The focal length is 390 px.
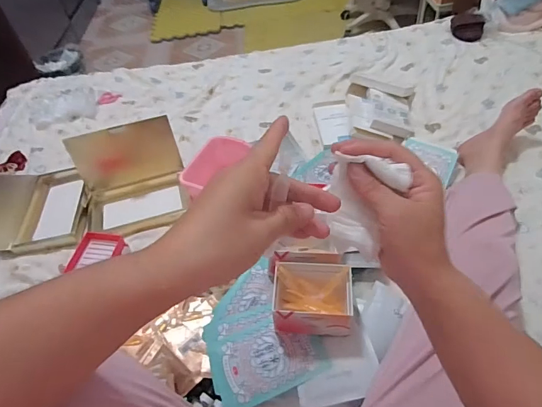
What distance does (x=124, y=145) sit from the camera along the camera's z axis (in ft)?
2.77

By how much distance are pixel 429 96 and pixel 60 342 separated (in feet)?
3.60

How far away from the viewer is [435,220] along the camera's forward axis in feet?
0.88

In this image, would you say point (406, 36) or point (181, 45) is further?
point (181, 45)

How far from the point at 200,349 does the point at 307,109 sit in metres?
0.71

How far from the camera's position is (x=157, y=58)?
8.189ft

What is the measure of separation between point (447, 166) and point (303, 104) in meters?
0.45

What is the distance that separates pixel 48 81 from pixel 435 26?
129.9cm

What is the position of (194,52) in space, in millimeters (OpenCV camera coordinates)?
(-482, -957, 2451)

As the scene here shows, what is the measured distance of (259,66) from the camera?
48.62 inches

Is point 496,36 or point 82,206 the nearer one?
point 82,206

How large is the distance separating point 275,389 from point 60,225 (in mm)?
614

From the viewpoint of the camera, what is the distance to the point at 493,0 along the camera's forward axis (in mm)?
1254

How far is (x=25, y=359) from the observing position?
7.32 inches

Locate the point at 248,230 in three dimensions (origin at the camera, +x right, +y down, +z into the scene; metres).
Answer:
(-0.013, 0.016, 0.227)

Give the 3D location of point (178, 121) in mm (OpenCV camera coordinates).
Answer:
(-254, -225, 1065)

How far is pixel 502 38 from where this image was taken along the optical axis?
47.36 inches

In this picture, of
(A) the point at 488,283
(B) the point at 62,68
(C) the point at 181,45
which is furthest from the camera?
(C) the point at 181,45

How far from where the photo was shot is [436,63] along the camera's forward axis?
3.789ft

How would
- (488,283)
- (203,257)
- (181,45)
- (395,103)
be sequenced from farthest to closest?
1. (181,45)
2. (395,103)
3. (488,283)
4. (203,257)

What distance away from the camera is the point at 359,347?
1.935 ft

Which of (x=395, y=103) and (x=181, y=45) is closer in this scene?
(x=395, y=103)

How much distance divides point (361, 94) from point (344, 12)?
1810mm
